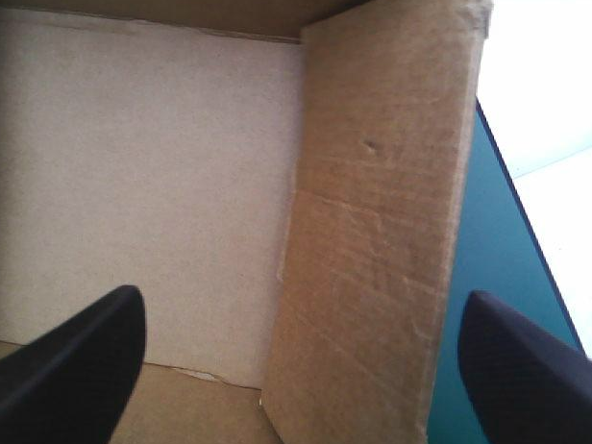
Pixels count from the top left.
<question>From the viewpoint of this shot, is the surface at x=560, y=431 under 12 cm away?
A. Yes
B. No</question>
<answer>A.</answer>
<question>How much is the distance from the surface at x=30, y=249 to the surface at x=137, y=311?
A. 17.6 cm
B. 24.8 cm</question>
<answer>A.</answer>
<question>Of the surface at x=137, y=311 and the surface at x=66, y=353, which has the smaller depth?
A. the surface at x=66, y=353
B. the surface at x=137, y=311</question>
<answer>A.</answer>
<question>How far away from the viewer does the surface at x=89, y=343 sit?
A. 16.4 cm
B. 28.6 cm
C. 9.5 cm
D. 49.8 cm</question>
<answer>C.</answer>
